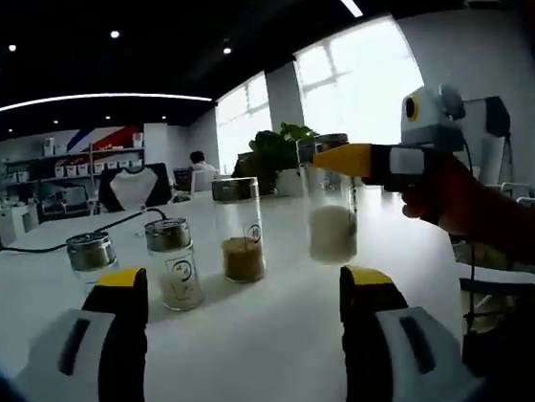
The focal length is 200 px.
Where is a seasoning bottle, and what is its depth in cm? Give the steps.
Pixel: (235, 194)
Opposite edges: (217, 232), (261, 228)
Apparent size = √((261 − 217)² + (232 − 228)²) = 44 px
Physical size ≈ 5.0 cm
Depth = focal length × physical size ÷ apparent size = 200 × 5.0 ÷ 44 = 22.7 cm
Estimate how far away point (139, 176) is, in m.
1.110
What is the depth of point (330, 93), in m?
2.304
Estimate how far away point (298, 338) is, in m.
0.115
